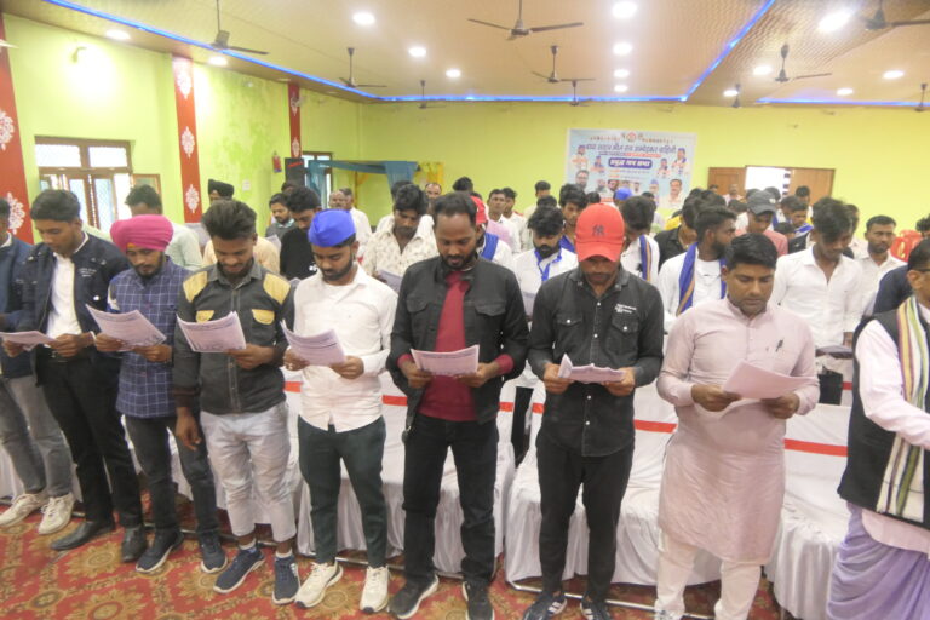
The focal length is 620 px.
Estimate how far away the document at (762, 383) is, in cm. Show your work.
Endpoints: (723, 388), (812, 379)
True span ≈ 28.7 cm
Apparent span = √((812 - 723)² + (388 - 379)²) = 89 px
Distance from the camera = focal length × true span / apparent span = 620 × 28.7 / 89 = 199.9 cm
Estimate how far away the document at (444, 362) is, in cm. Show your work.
Endpoints: (415, 363), (478, 359)
True span ≈ 21.3 cm
Apparent span = √((478 - 415)² + (363 - 359)²) = 63 px
Distance from the camera = focal length × true span / apparent span = 620 × 21.3 / 63 = 209.6 cm
